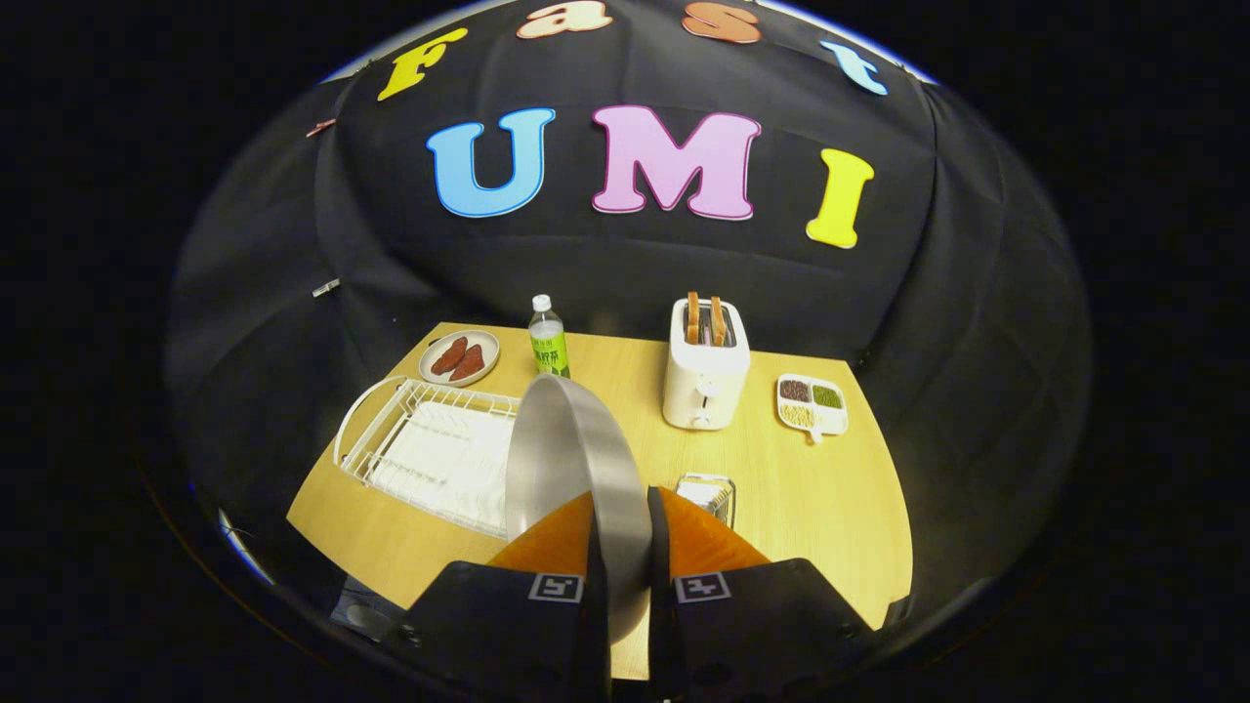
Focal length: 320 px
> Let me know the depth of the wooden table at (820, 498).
Estimated at 38.9 cm.
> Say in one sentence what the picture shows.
A wide-angle view shows a gripper holding a metal bowl above a wooden table set with kitchen items, in front of a black curtain with colourful letters.
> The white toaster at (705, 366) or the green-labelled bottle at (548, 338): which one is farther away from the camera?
The green-labelled bottle is further away.
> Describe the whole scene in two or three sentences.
A gripper with orange and black fingers holds a shiny metal bowl over a light wooden table. On the table are a white toaster with bread in it, a bottle with a green label, a white wire rack, a plate of reddish-brown food and a small divided dish. Behind it hangs a black cloth with colourful letters spelling "Fast UMI".
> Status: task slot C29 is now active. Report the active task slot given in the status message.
The active task slot is C29.
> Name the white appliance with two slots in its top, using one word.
Toaster
